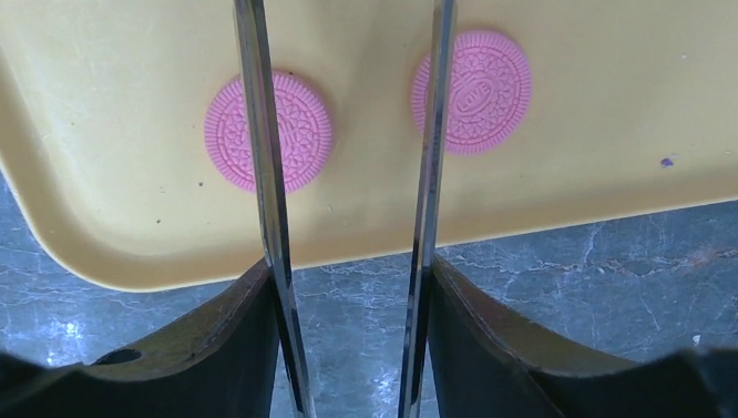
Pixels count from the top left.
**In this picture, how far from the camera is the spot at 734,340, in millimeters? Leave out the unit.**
265

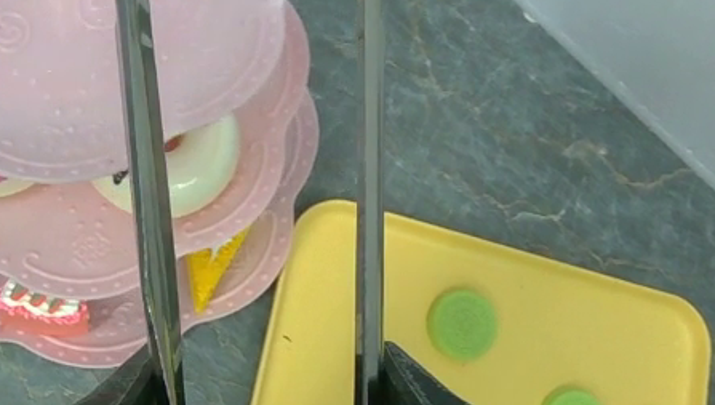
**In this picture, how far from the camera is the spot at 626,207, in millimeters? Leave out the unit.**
515

